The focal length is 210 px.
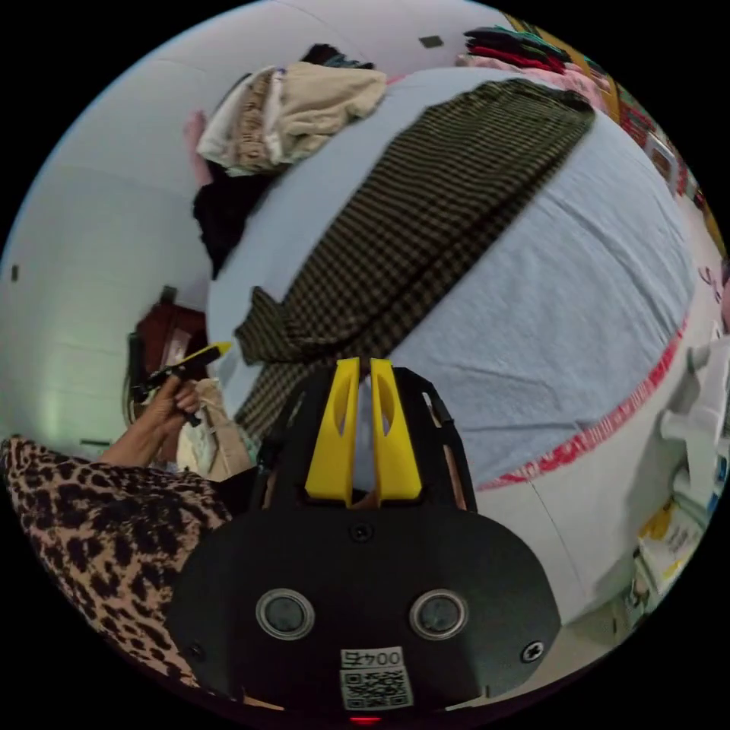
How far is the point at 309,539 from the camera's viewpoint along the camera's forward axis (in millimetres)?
43

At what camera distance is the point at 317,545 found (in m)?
0.04

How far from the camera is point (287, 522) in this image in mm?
46

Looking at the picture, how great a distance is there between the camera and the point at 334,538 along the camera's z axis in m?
0.04

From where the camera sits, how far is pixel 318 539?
0.04 m

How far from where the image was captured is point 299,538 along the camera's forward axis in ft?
0.14

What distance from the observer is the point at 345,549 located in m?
0.04

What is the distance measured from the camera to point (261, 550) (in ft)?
0.13

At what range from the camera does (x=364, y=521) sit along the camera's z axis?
4.7cm
